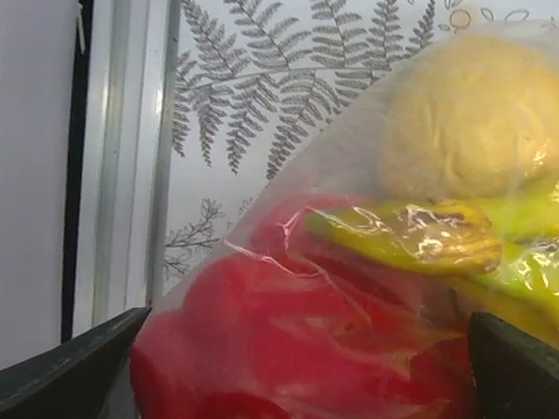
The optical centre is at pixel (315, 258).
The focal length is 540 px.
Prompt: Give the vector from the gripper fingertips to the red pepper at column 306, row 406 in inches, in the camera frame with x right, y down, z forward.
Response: (0.0, 0.5, -1.4)

